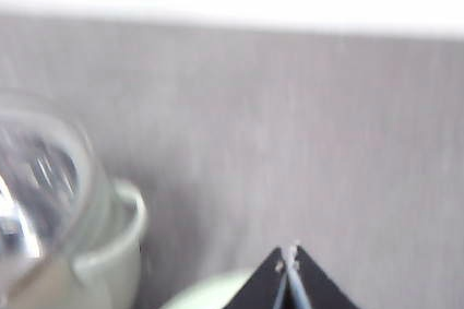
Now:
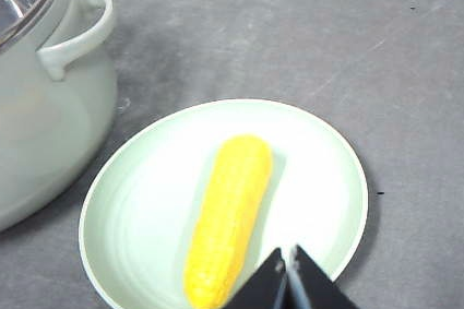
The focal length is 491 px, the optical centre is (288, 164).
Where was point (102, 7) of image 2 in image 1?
[134, 207]
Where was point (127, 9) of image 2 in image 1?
[149, 156]
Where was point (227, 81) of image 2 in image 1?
[246, 238]
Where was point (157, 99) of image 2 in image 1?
[177, 262]
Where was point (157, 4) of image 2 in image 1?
[179, 151]
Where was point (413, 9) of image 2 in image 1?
[424, 165]
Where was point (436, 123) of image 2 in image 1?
[453, 302]
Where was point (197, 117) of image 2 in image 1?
[217, 293]
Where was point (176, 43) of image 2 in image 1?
[196, 196]
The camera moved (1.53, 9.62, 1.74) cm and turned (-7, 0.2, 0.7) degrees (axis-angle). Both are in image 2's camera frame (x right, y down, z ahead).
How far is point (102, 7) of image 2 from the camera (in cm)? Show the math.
Same point in image 1: (134, 207)
Lens distortion: small
Without the rotation = (134, 207) rotated by (7, -0.2, -0.7) degrees = (133, 149)
Parallax in y = 149 − 7 = 142 px
Pixels from centre = 149 − 164 = -15 px
Depth = (focal length × move down − pixels from centre × move ahead) / parallax = (491 × 9.62 − (-15) × 1.74) / 142 = (4723.42 − (-26.1)) / 142 = 4749.52 / 142 = 33.4 cm
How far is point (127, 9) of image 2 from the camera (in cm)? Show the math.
Same point in image 1: (149, 156)
Lens distortion: small
Without the rotation = (149, 156) rotated by (7, -0.2, -0.7) degrees = (145, 97)
Parallax in y = 97 − 9 = 88 px
Pixels from centre = 97 − 164 = -67 px
Depth = (focal length × move down − pixels from centre × move ahead) / parallax = (491 × 9.62 − (-67) × 1.74) / 88 = (4723.42 − (-116.58)) / 88 = 4840 / 88 = 55.0 cm
